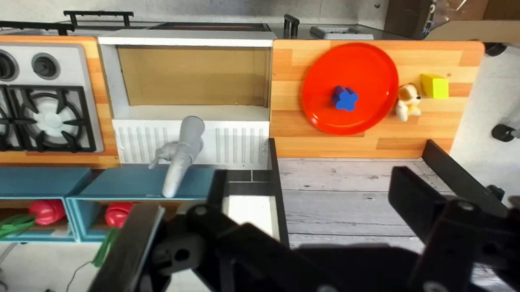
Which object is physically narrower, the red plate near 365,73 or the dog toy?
the dog toy

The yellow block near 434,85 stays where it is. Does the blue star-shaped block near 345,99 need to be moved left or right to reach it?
right

